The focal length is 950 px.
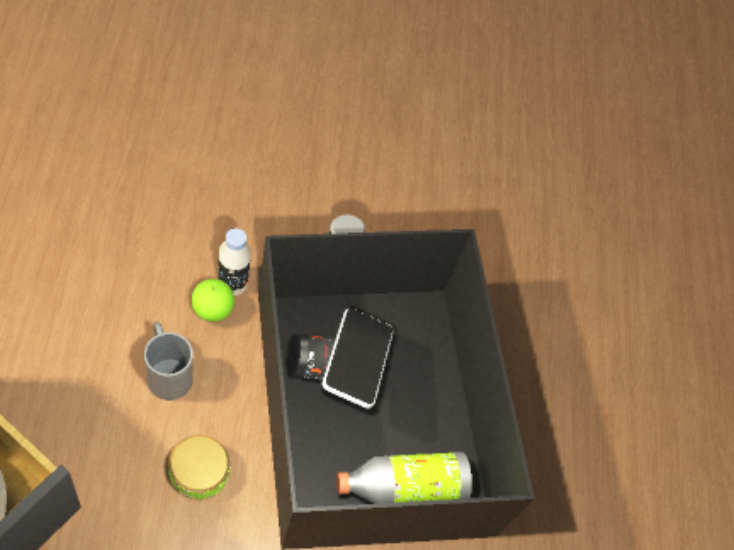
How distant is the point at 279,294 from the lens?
146.6cm

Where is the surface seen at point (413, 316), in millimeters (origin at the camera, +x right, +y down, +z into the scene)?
(71, 66, 1495)

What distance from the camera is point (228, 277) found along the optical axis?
142.1 centimetres

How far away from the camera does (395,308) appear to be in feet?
4.913

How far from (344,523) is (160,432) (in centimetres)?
31.2

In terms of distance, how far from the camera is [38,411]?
4.308 feet

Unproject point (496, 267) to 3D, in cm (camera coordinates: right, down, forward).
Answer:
(20.7, -1.1, 157.2)

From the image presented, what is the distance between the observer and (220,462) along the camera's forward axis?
50.56 inches

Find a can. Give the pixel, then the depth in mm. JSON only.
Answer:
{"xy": [199, 467], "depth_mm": 1275}

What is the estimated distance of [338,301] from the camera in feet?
4.880

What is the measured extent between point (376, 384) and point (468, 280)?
219 mm

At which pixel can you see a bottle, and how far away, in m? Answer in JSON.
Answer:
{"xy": [235, 262], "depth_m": 1.387}

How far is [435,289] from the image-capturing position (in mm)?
1520

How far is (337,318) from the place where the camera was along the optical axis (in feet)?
4.826
